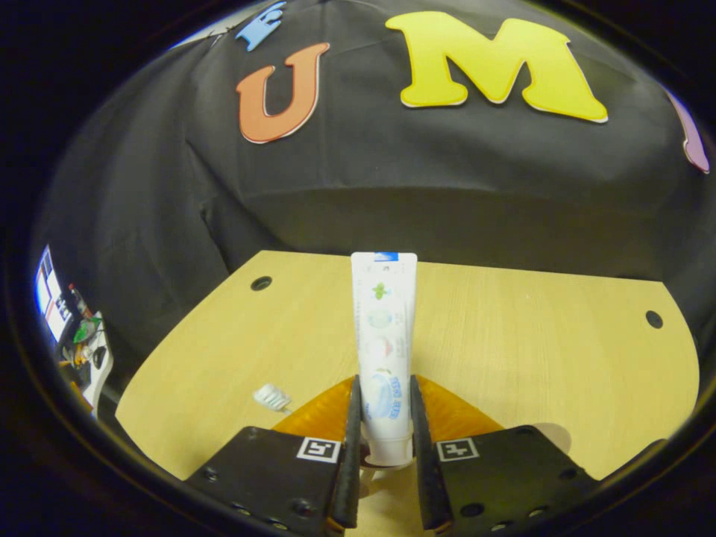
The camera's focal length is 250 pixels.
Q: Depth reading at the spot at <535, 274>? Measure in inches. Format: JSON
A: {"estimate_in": 14.4}
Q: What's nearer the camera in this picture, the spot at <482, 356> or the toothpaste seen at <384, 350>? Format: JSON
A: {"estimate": "toothpaste seen at <384, 350>"}
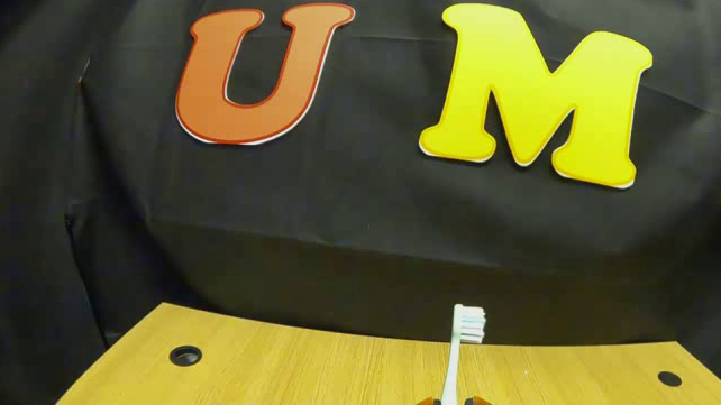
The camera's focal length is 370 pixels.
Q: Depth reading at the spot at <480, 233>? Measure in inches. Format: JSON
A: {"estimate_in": 19.7}
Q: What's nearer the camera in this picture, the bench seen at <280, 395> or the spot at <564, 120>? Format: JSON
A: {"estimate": "bench seen at <280, 395>"}
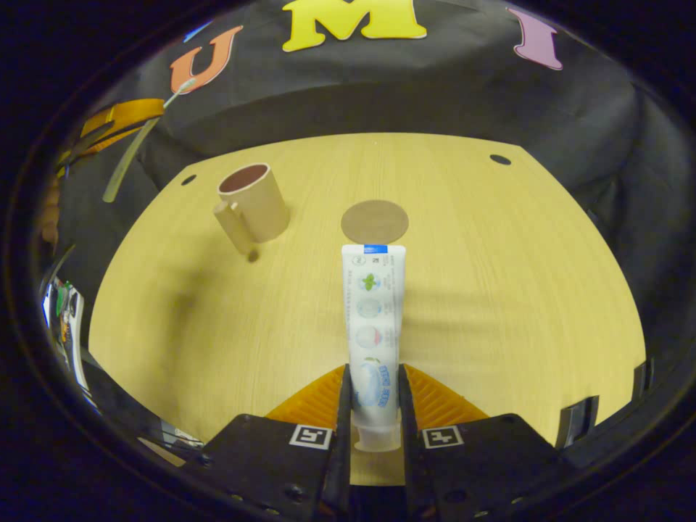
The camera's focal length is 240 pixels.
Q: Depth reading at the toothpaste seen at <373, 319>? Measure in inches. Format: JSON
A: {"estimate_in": 4.5}
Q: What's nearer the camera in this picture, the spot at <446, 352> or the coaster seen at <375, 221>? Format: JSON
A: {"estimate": "spot at <446, 352>"}
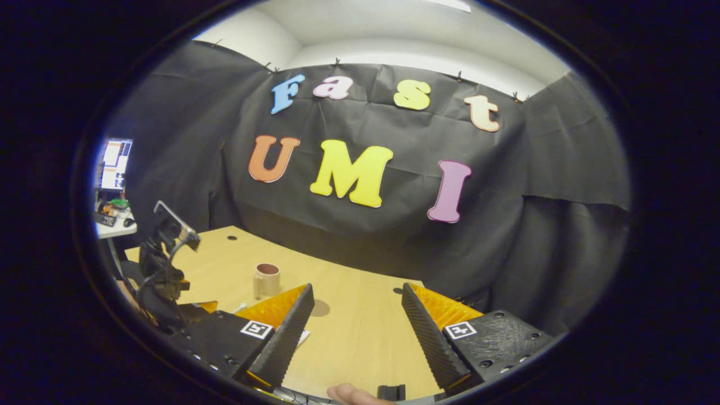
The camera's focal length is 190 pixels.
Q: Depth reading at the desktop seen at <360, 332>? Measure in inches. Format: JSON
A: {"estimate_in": 15.2}
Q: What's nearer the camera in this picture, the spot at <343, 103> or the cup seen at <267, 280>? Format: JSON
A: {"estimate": "cup seen at <267, 280>"}
